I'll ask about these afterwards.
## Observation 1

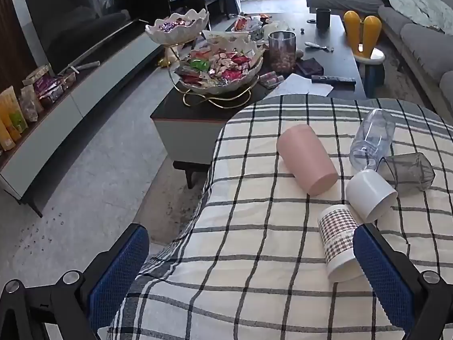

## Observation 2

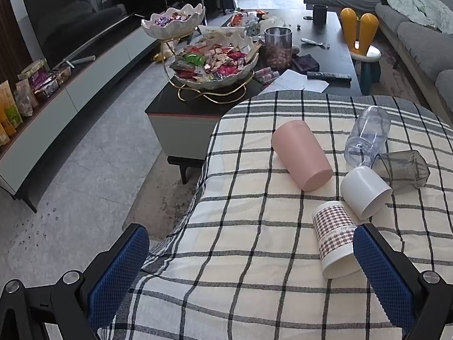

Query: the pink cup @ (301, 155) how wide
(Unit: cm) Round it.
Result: approx. 7 cm
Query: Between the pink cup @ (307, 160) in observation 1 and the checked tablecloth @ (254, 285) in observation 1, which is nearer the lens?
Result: the checked tablecloth
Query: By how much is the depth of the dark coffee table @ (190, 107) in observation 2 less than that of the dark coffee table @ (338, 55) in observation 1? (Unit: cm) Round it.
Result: 22 cm
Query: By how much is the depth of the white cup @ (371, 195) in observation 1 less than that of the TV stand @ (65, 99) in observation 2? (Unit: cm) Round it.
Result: 82 cm
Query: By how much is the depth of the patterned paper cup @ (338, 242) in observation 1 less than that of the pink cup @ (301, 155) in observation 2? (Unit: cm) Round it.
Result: 10 cm
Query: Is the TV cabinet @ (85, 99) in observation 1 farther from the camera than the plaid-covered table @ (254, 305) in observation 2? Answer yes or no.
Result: yes
